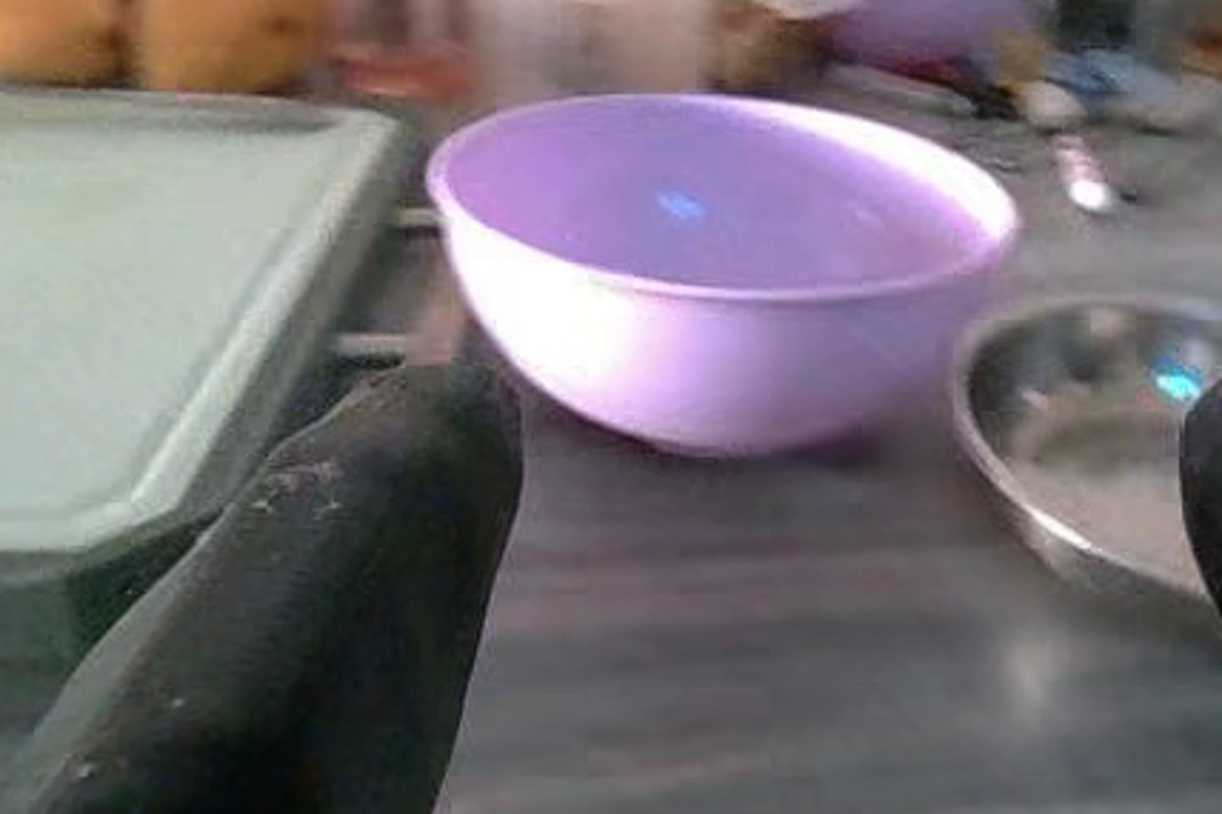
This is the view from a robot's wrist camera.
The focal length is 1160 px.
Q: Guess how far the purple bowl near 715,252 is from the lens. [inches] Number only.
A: 12.7
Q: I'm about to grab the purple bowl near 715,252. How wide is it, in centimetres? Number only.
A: 11.6
